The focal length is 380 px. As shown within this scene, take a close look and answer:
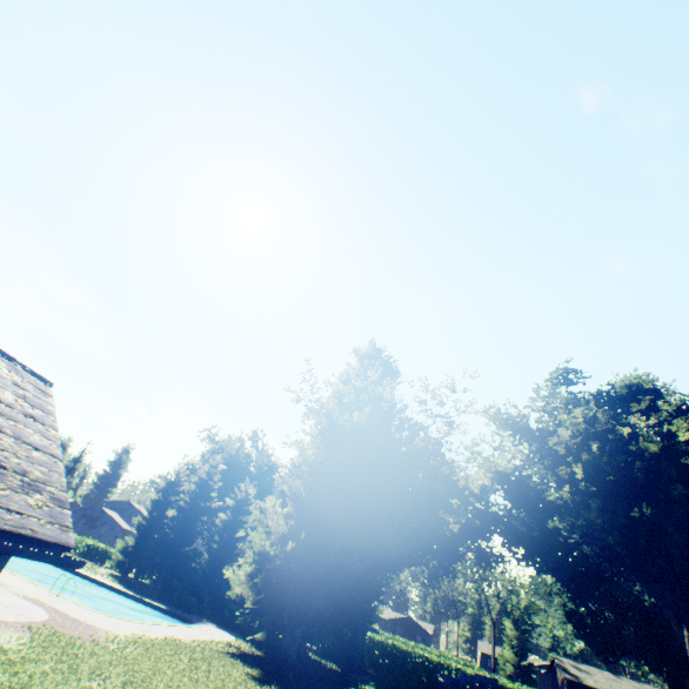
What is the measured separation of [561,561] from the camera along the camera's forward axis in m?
36.5

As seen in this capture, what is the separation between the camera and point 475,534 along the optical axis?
43.2 metres

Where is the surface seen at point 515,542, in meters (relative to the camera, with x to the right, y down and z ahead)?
(18.01, 21.15, 39.62)

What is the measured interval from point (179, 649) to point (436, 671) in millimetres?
23811

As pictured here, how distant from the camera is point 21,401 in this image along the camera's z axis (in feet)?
19.7

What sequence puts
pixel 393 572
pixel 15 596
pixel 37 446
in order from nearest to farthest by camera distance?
pixel 37 446 < pixel 15 596 < pixel 393 572

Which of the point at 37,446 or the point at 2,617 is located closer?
the point at 37,446

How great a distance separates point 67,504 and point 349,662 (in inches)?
933

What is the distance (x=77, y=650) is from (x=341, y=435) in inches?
772

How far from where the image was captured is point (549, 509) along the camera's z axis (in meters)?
38.1

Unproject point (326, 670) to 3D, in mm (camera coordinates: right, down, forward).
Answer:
(-1250, 21939, 24339)

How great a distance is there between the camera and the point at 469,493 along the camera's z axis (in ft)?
143

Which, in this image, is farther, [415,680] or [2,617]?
[415,680]

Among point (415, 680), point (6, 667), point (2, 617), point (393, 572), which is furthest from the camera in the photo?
point (393, 572)

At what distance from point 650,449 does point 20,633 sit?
40.3 meters

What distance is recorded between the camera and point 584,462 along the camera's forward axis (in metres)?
35.1

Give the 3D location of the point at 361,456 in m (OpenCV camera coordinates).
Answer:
(1.21, 8.42, 27.48)

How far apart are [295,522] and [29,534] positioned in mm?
24099

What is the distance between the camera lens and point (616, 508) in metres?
34.2

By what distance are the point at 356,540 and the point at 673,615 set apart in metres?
31.5

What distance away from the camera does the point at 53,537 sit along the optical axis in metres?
4.73

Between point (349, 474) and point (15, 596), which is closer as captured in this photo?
point (15, 596)

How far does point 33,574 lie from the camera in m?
31.1
